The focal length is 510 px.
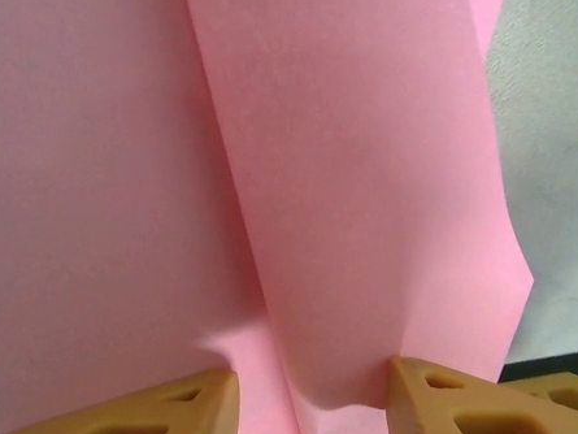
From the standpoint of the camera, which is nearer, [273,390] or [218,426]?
[218,426]

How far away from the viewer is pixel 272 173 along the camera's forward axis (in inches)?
2.93

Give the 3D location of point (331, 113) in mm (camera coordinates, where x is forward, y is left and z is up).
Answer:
(73, -6, 15)

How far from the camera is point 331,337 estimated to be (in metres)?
0.091

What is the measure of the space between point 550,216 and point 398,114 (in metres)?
0.113

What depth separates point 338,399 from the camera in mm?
99

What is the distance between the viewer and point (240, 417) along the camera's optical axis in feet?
0.327

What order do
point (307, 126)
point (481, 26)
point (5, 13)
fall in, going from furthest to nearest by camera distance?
point (481, 26)
point (307, 126)
point (5, 13)

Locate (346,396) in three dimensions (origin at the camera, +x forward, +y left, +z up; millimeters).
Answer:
(99, -11, -35)

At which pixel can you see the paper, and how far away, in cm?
(85,148), 5.9 cm

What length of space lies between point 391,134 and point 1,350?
0.062 m

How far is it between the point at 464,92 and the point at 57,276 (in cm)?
7.1

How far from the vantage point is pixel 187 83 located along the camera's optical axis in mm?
64

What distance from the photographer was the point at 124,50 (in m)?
0.057

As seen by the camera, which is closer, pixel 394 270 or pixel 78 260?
pixel 78 260

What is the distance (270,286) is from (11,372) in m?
0.039

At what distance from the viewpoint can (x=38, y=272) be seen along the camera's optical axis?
62 millimetres

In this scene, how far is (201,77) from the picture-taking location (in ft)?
0.212
